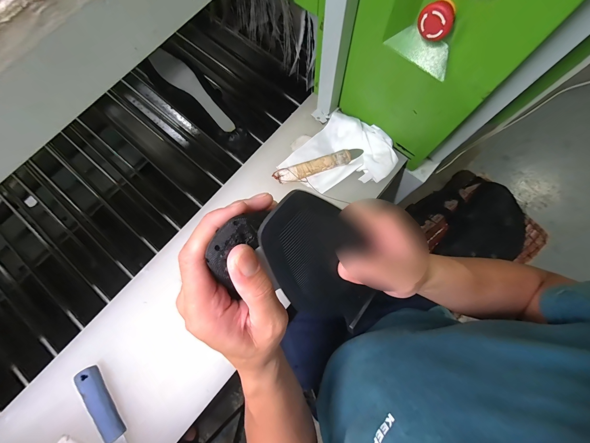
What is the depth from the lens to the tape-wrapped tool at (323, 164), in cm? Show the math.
Edges: (275, 179), (362, 153)
True size across the line of sight ≈ 17.2 cm
Size in pixels = √((362 - 275)² + (179 - 153)²) = 91 px
Focal length ≈ 250 px
Depth = focal length × true size / size in pixels = 250 × 17.2 / 91 = 47.3 cm
